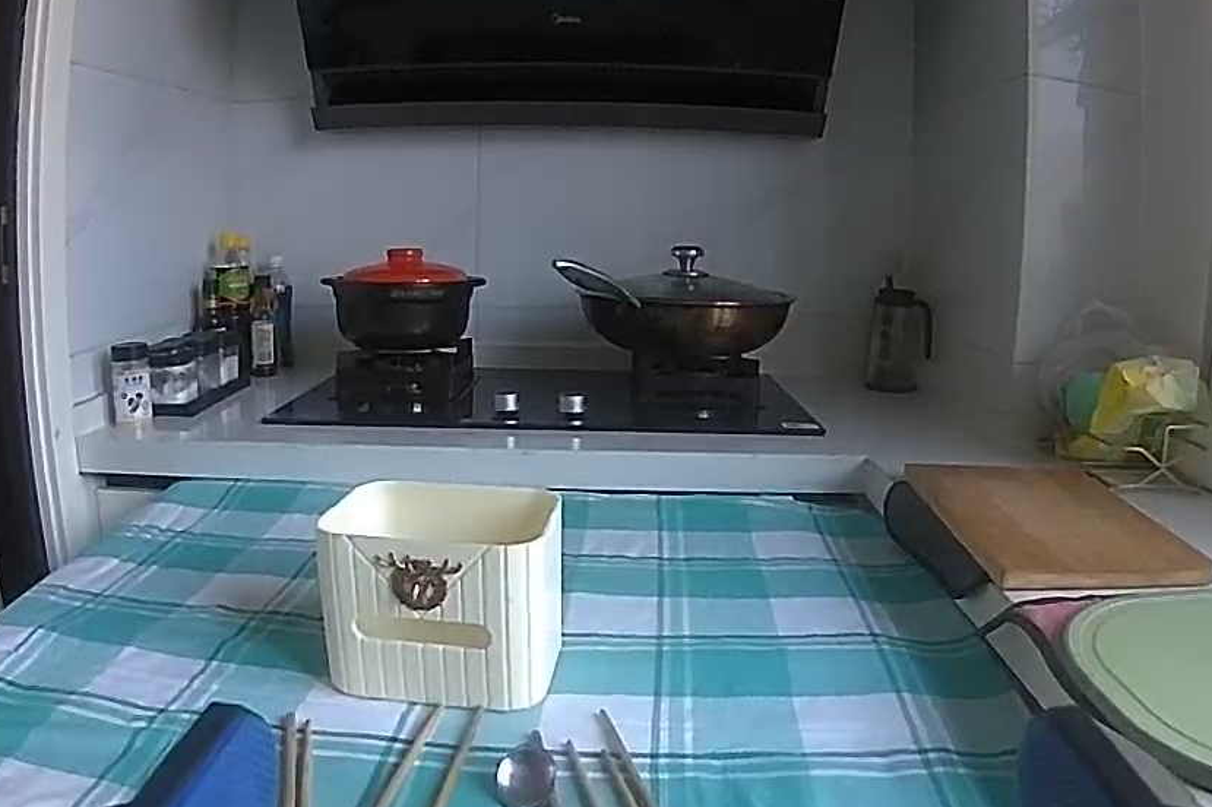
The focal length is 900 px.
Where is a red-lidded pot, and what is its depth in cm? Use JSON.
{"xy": [405, 303], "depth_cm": 125.7}
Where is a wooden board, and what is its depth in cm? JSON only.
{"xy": [1056, 529], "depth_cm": 74.6}
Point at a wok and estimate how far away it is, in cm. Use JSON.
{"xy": [683, 310], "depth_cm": 120.9}
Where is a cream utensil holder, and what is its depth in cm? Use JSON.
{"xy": [442, 591], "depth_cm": 57.7}
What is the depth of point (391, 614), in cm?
58.6
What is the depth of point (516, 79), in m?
1.390
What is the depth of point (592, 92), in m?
1.409
